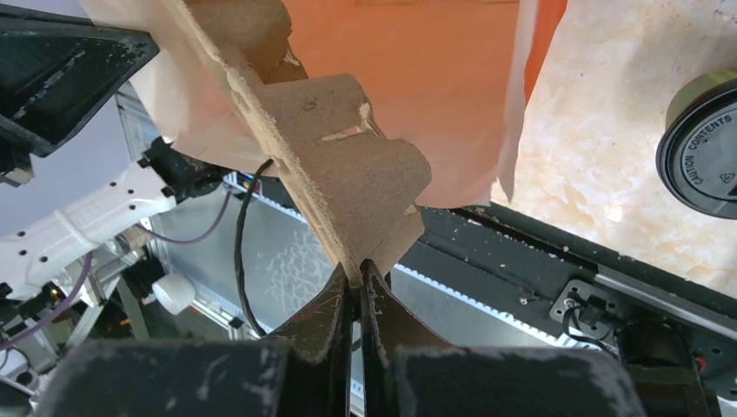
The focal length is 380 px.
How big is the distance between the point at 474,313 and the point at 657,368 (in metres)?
0.23

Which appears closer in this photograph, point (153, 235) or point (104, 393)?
point (104, 393)

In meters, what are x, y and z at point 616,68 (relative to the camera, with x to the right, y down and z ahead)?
(0.215, -0.124, 0.322)

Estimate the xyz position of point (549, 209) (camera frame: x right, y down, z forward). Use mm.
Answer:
(198, -2, 411)

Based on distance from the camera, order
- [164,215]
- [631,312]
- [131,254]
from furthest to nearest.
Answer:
[131,254], [164,215], [631,312]

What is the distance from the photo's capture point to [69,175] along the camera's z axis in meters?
0.69

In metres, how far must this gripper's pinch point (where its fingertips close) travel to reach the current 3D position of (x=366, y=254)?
0.01

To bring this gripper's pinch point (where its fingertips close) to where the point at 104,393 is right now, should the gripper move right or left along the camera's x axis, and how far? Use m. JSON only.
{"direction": "left", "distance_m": 0.017}

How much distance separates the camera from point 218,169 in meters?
0.53

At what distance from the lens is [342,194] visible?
0.434ft

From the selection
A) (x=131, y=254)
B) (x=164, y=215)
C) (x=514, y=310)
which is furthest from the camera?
(x=131, y=254)

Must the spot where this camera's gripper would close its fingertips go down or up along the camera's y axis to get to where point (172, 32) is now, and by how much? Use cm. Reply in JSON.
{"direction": "up", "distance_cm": 11.9}

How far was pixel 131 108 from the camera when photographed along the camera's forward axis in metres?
0.70

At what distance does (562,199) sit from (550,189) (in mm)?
16

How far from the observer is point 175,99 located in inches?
9.17

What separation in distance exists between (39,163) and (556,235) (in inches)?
32.11

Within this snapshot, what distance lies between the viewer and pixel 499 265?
18.60 inches

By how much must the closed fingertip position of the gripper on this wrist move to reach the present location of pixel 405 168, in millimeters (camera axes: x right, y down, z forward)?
(19, -38, 5)

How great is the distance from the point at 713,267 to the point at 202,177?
0.58m

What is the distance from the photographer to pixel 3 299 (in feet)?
1.28

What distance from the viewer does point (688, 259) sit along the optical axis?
0.37 m

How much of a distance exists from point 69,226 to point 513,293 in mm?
536

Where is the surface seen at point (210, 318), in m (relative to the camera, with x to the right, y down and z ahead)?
(-0.412, 0.279, 0.974)

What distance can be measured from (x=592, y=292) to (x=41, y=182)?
0.87 m

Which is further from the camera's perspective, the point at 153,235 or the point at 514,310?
the point at 153,235

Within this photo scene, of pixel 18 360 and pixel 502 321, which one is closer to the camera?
pixel 502 321

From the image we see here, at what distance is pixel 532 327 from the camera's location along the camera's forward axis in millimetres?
491
